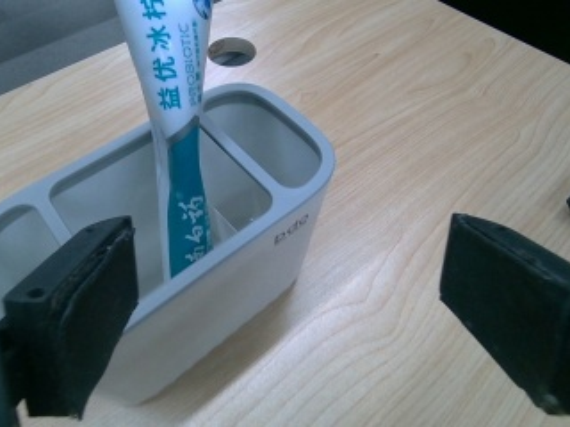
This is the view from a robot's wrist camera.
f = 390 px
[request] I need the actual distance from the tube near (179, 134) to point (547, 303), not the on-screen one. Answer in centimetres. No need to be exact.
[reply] approx. 12 centimetres
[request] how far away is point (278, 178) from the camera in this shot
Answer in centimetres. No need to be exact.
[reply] approx. 21 centimetres
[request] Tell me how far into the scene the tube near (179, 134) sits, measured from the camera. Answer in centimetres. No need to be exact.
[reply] approx. 15 centimetres
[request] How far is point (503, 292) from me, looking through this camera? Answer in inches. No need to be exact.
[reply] approx. 3 inches
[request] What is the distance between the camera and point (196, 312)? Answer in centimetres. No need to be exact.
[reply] approx. 16 centimetres
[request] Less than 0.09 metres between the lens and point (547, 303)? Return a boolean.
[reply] true
